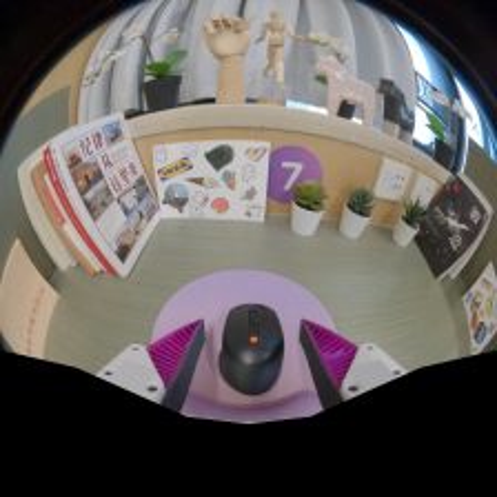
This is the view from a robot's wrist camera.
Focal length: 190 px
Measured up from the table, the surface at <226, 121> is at 18.5 cm.
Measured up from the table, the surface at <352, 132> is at 19.4 cm.
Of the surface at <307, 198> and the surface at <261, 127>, the surface at <307, 198> is lower.
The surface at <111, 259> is 4.2 cm above the table.
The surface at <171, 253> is 0.0 cm above the table.
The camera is 23.2 cm above the table.
